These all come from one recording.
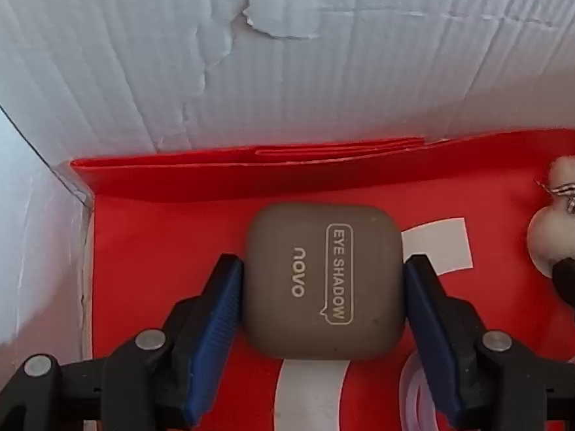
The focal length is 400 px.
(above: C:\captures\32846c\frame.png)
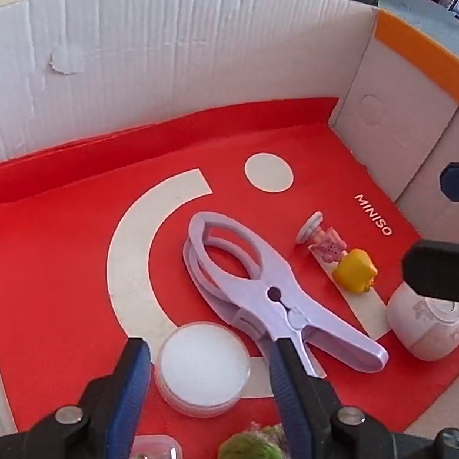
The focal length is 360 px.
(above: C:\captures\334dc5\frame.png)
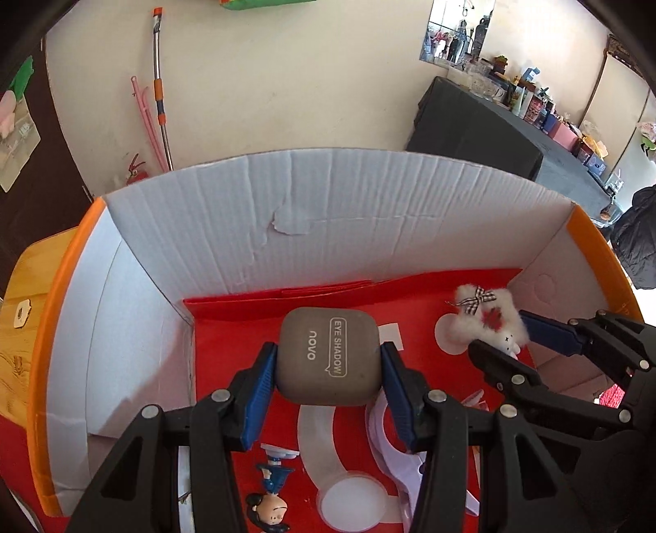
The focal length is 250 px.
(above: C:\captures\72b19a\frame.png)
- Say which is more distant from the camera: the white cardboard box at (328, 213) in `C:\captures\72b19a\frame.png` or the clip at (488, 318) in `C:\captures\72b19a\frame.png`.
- the clip
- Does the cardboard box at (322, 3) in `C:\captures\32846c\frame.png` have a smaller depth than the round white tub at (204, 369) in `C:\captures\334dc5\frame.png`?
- yep
